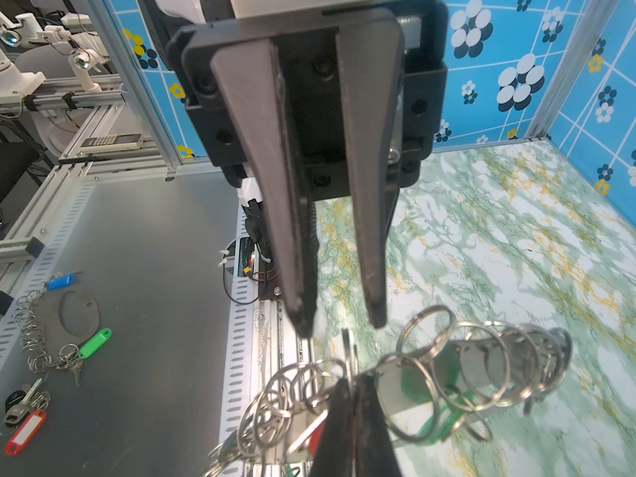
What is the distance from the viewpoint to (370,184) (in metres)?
0.08

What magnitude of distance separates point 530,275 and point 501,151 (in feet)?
1.23

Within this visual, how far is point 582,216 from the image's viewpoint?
0.61 metres

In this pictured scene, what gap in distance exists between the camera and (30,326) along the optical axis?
561 mm

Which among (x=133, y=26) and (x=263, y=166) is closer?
(x=263, y=166)

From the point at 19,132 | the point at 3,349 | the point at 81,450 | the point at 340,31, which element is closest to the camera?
the point at 340,31

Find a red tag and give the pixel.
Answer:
[317,436]

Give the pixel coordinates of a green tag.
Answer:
(447, 408)

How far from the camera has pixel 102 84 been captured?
1.04m

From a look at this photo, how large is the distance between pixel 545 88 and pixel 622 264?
48.1cm

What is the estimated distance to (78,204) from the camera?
73.9 centimetres

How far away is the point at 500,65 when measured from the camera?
2.277ft

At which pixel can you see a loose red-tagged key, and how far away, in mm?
[25, 430], 468 mm

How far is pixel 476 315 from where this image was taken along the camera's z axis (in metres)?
0.51

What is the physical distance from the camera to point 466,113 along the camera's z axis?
0.78 m

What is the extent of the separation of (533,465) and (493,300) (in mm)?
225

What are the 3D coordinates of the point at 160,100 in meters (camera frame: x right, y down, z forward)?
(-0.344, -0.290, 0.697)

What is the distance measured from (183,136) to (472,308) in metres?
0.74

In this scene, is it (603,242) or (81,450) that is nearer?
(81,450)

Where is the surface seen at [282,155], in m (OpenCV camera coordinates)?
(-0.009, -0.023, 0.087)
